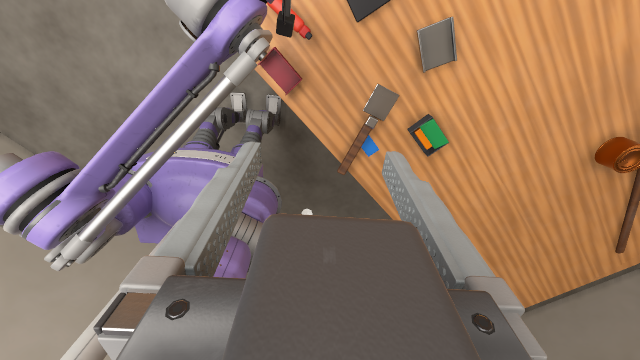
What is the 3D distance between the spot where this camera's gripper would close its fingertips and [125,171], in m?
0.280

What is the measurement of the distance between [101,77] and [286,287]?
1.910 m

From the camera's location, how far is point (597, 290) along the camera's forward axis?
7.339ft

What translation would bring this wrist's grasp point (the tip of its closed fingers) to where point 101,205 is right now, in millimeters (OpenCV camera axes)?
(-296, 49, 172)

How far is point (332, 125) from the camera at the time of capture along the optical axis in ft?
2.402

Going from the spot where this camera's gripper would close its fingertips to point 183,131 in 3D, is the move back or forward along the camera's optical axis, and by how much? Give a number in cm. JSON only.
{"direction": "forward", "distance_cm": 8.8}

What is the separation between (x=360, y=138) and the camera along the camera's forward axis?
733 millimetres

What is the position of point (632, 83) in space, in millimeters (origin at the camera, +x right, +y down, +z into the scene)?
(834, -257, 673)

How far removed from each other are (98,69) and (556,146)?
2081mm

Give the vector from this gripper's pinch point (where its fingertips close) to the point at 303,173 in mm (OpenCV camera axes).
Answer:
(-113, -29, 1531)

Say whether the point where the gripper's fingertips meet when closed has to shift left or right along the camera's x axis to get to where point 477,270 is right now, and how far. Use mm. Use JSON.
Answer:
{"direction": "right", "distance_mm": 49}

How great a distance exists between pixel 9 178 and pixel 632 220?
1.564m

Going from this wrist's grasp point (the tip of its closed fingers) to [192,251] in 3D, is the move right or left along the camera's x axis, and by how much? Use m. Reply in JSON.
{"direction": "left", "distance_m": 0.043}

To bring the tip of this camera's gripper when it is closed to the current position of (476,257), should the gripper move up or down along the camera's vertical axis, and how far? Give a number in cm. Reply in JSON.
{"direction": "down", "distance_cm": 4.1}

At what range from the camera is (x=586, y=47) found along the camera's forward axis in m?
0.631

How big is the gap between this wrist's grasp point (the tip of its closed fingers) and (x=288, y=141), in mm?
1449

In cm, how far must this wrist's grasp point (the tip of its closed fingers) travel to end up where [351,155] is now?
60.2

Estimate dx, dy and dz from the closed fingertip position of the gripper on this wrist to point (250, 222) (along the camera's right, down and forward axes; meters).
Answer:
(-0.160, 0.111, 0.404)

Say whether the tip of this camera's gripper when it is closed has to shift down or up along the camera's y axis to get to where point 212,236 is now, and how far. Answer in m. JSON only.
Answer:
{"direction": "down", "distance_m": 0.035}

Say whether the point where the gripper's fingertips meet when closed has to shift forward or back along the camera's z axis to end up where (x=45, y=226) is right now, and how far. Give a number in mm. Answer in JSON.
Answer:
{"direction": "forward", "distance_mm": 115}
